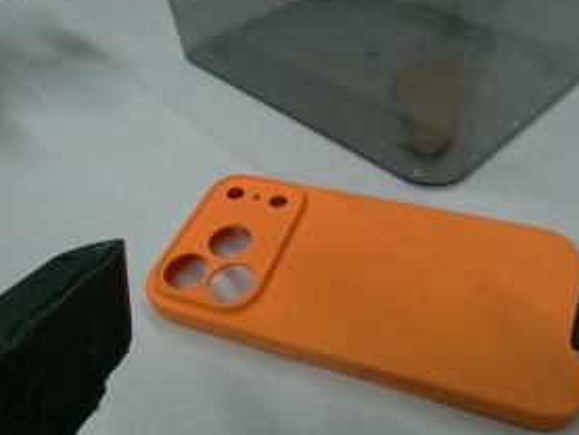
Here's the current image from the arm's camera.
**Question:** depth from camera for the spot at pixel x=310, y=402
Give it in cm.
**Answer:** 14.5 cm

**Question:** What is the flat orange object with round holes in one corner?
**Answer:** It is a phone case with camera cutouts.

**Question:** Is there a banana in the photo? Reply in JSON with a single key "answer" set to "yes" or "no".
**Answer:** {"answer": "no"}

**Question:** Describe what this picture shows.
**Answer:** An orange phone case lies on a white surface in front of a see-through grey container, with a dark gripper finger at the left edge.

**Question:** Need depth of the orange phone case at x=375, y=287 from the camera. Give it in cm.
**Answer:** 15.7 cm

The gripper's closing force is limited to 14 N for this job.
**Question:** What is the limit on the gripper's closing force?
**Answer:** 14 N

